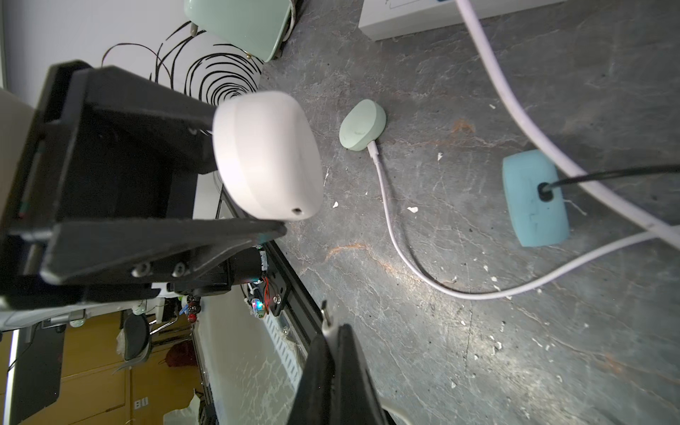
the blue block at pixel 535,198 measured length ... 6.4 centimeters
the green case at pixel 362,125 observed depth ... 28.6 centimeters
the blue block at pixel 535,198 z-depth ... 16.1 centimeters
